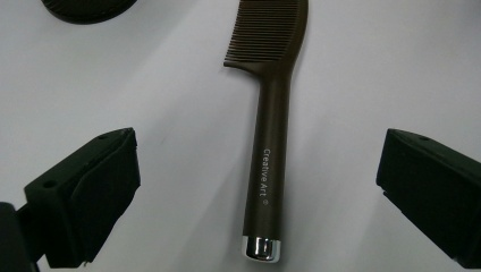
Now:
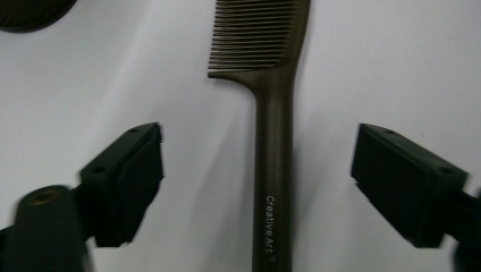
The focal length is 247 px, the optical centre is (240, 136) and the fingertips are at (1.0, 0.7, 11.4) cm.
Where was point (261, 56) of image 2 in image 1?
[268, 48]
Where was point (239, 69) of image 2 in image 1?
[250, 59]
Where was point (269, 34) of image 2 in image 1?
[276, 31]
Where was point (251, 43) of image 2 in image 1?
[261, 38]
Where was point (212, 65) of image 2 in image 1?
[228, 56]
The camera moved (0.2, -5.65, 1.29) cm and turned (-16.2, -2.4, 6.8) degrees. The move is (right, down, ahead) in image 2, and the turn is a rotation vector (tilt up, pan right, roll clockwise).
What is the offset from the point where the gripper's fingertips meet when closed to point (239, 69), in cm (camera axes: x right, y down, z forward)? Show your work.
In image 1: (250, 59)
Lens distortion: small
Corrected for the turn = (250, 59) rotated by (16.2, 2.4, -6.8) degrees = (248, -29)
Parallax in y = -29 - 69 = -98 px
Pixels from centre = -29 - 136 = -165 px
Depth = (focal length · move down - pixels from centre · move ahead) / parallax = (247 · (-5.65) - (-165) · 1.29) / (-98) = (-1395.55 - (-212.85)) / (-98) = -1182.7 / (-98) = 12.1 cm
Right of the camera = (x - centre x) · depth / focal length = (239 - 240) · 12.1 / 247 = 0.0 cm
Down from the camera = (y - centre y) · depth / focal length = (69 - 136) · 12.1 / 247 = -3.3 cm
From the fingertips = (right, down, depth) - fingertips = (0.0, -3.3, 12.1) - (1.0, 0.7, 11.4) = (-1.0, -4.0, 0.7) cm
Would the fingertips close on that exact spot? no
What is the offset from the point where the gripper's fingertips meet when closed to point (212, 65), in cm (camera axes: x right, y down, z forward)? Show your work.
In image 1: (228, 56)
Lens distortion: small
Corrected for the turn = (228, 56) rotated by (16.2, 2.4, -6.8) degrees = (222, -29)
Parallax in y = -29 - 65 = -94 px
Pixels from centre = -29 - 136 = -165 px
Depth = (focal length · move down - pixels from centre · move ahead) / parallax = (247 · (-5.65) - (-165) · 1.29) / (-94) = (-1395.55 - (-212.85)) / (-94) = -1182.7 / (-94) = 12.6 cm
Right of the camera = (x - centre x) · depth / focal length = (212 - 240) · 12.6 / 247 = -1.4 cm
Down from the camera = (y - centre y) · depth / focal length = (65 - 136) · 12.6 / 247 = -3.6 cm
From the fingertips = (right, down, depth) - fingertips = (-1.4, -3.6, 12.6) - (1.0, 0.7, 11.4) = (-2.4, -4.3, 1.2) cm
Would the fingertips close on that exact spot? no
